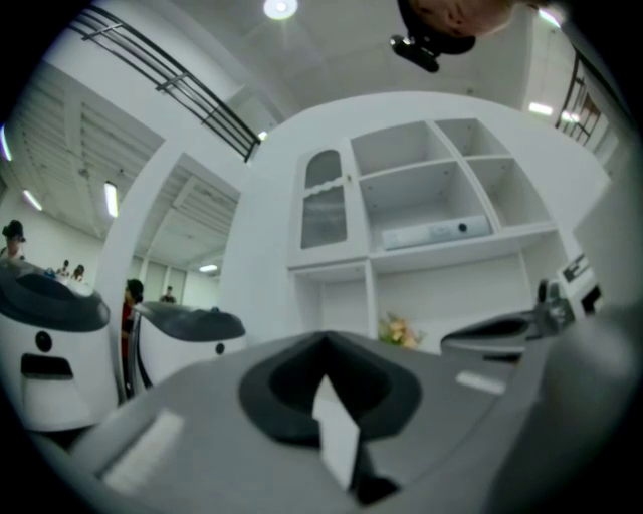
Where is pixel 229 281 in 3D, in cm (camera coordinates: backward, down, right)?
(-112.0, 20.0, -77.0)

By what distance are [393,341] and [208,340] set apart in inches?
27.39

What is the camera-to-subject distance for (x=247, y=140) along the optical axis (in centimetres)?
187.9

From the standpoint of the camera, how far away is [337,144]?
0.653m

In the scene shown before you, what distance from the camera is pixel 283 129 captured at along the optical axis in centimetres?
175.7

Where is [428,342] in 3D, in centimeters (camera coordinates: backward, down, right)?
(-45.5, 32.1, 39.3)

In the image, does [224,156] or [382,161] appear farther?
[224,156]

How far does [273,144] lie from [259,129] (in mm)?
2806

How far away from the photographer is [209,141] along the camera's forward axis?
114.8 centimetres

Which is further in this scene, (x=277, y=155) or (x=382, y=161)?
(x=277, y=155)

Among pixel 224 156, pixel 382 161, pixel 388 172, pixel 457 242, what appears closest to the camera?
pixel 457 242

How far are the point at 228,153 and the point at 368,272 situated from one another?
6.577ft

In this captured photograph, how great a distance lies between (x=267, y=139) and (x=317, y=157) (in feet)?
6.349

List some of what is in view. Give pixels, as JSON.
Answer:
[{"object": "ribbed glass pane", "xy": [325, 206]}]

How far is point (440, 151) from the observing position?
478 mm

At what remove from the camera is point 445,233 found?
35.0 cm

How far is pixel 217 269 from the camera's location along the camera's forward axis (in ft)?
15.601

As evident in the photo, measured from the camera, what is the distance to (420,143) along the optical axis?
60.3 cm
